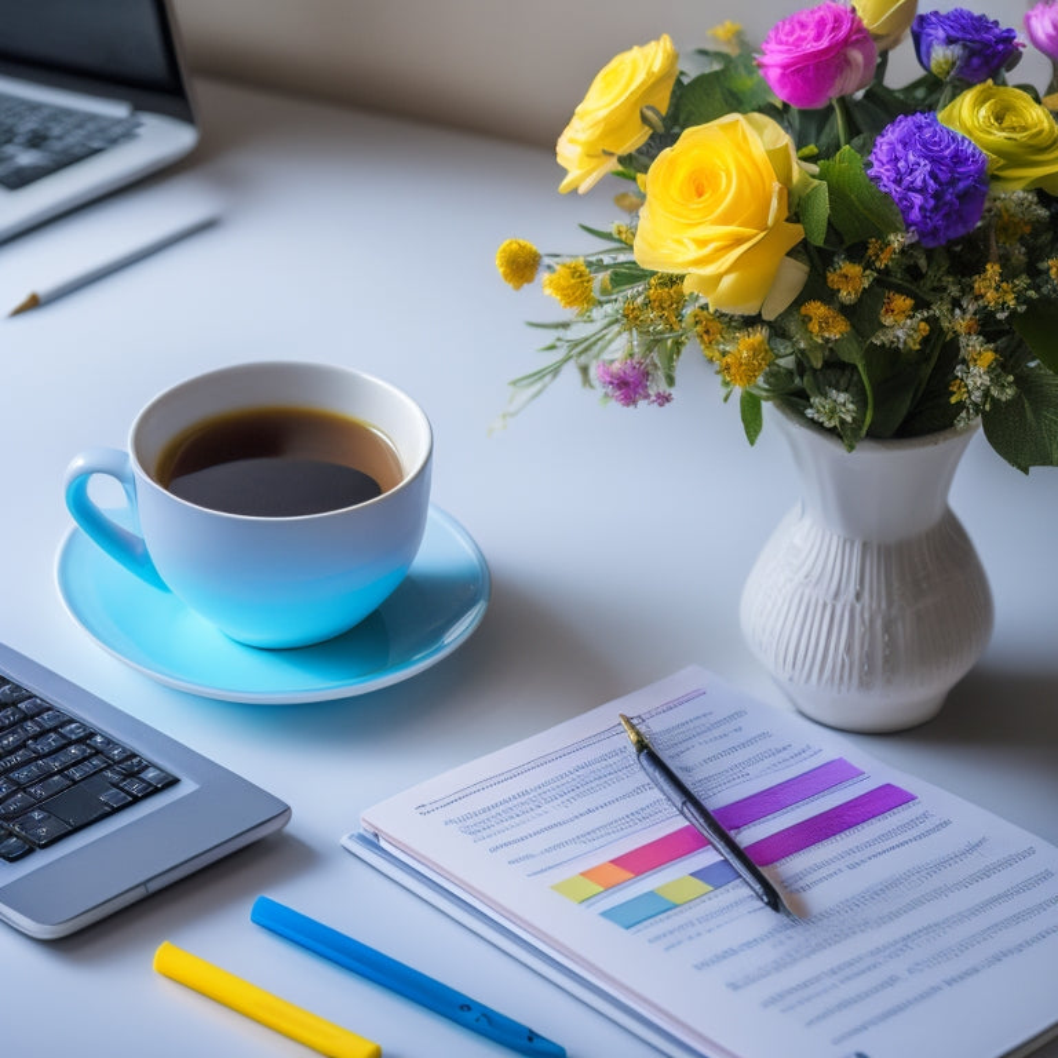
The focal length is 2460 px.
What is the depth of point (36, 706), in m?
0.834
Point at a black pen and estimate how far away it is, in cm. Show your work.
Pixel: (701, 817)
Edges: (617, 714), (791, 916)
Apparent span = sqrt((791 - 617)^2 + (916 - 714)^2) = 267 px
True span ≈ 8.7 cm
Distance = focal length * true span / apparent span = 2460 * 8.7 / 267 = 80.2 cm
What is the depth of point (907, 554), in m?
0.831
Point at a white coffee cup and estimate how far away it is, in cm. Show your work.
Pixel: (263, 550)
Edges: (68, 506), (426, 511)
Apparent span = sqrt((426 - 68)^2 + (511 - 506)^2) = 358 px
True span ≈ 12.4 cm
Distance = focal length * true span / apparent span = 2460 * 12.4 / 358 = 85.2 cm
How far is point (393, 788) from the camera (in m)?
0.829
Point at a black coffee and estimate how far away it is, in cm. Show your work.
Pixel: (280, 463)
Edges: (159, 463), (398, 460)
Apparent span = sqrt((398 - 159)^2 + (463 - 460)^2) = 239 px
True span ≈ 8.7 cm
Distance = focal length * true span / apparent span = 2460 * 8.7 / 239 = 89.5 cm
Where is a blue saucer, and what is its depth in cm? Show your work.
Pixel: (283, 672)
Edges: (88, 631), (477, 623)
Apparent span = sqrt((477 - 88)^2 + (631 - 623)^2) = 389 px
True span ≈ 13.9 cm
Distance = focal length * true span / apparent span = 2460 * 13.9 / 389 = 87.9 cm
